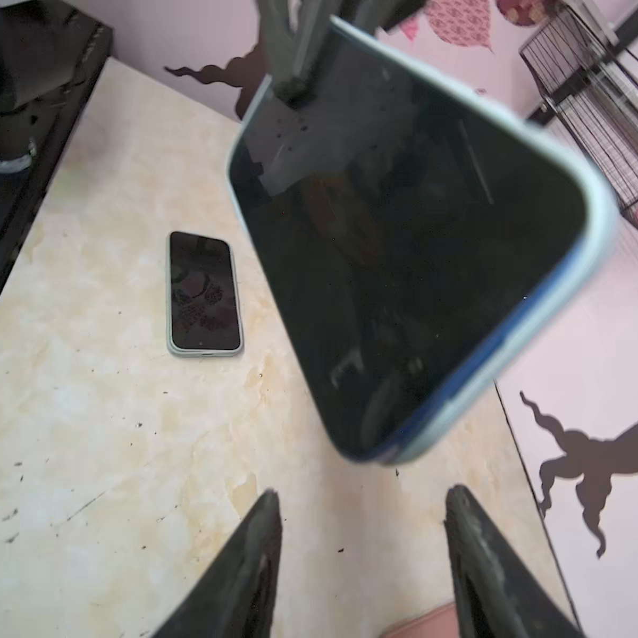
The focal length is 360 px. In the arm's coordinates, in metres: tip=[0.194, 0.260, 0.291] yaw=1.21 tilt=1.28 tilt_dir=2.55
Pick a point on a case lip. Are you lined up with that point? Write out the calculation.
Case lip: pixel (589, 220)
Where the gripper would land if lowered vertically: (134, 598)
Error right in the image ≈ -0.017 m (measured in the arm's xy plane; from this camera angle, the point appears right of the landing spot)
Error up in the image ≈ 0.020 m
Image right, in the arm's axes = (cos(yaw), sin(yaw)) = (cos(1.21), sin(1.21)) = (0.353, 0.936)
Image up, in the arm's axes = (-sin(yaw), cos(yaw)) = (-0.936, 0.353)
Move = error right · image right + error up · image up = -0.017 · (0.353, 0.936) + 0.020 · (-0.936, 0.353) = (-0.025, -0.009) m
Goal = tip + move = (0.194, 0.260) + (-0.025, -0.009) = (0.169, 0.251) m
Length of the move = √((-0.025)² + (-0.009)²) = 0.027 m
Lined up (within 0.02 m)? 0.027 ≥ 0.02, so no
